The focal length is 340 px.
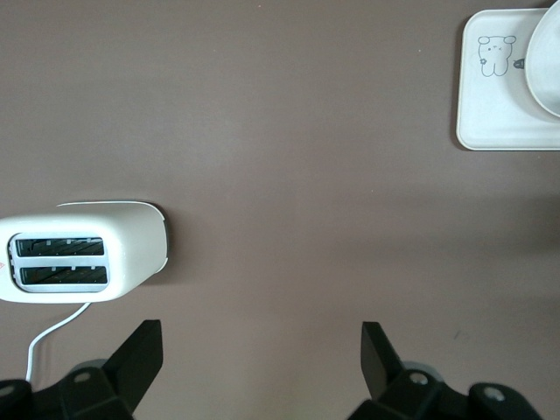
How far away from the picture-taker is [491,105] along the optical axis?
1.864 ft

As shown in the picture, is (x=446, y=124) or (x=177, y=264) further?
(x=177, y=264)

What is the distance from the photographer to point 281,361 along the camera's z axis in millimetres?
653

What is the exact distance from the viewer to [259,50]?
1.880 feet

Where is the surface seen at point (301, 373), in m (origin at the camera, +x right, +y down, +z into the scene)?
(0.036, 0.309, 0.654)

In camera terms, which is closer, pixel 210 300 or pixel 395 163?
pixel 395 163

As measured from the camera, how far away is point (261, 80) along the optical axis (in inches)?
22.83

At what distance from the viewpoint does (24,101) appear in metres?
0.601

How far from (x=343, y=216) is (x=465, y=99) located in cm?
28.5

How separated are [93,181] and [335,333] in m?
0.531

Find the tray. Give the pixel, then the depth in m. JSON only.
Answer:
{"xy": [499, 105], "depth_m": 0.568}

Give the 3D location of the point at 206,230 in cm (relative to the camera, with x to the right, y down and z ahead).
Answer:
(-13.9, 3.1, 62.2)

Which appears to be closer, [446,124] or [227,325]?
[446,124]

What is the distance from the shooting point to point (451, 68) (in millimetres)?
565

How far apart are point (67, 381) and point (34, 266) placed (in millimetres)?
491

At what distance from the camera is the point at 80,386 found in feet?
0.327

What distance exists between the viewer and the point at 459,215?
598 millimetres

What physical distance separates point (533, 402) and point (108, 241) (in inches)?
31.66
